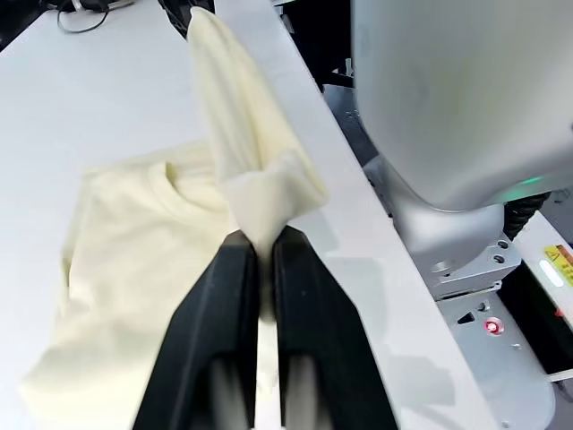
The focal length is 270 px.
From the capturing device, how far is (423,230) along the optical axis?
229mm

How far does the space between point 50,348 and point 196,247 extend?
0.115 meters

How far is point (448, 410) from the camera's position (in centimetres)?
13.8

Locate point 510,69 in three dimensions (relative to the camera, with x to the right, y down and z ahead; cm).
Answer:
(8.4, -5.9, 10.0)

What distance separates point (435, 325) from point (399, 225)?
9.5cm

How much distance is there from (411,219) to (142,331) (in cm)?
22.1

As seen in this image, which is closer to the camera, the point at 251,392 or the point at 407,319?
the point at 251,392

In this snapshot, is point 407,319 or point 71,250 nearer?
point 407,319

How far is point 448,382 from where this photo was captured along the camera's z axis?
0.476 ft

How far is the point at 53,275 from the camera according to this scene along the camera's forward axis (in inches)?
8.65

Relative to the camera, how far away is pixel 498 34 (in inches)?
3.89

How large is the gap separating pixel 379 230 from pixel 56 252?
0.272 meters

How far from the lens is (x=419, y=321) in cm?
16.5

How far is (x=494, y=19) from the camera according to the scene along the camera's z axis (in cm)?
9.8

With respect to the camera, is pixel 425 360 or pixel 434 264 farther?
pixel 434 264

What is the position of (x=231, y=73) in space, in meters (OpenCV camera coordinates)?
(-0.027, -0.076, 0.136)

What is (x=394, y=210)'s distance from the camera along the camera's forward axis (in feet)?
0.782

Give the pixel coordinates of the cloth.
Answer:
[260, 188]
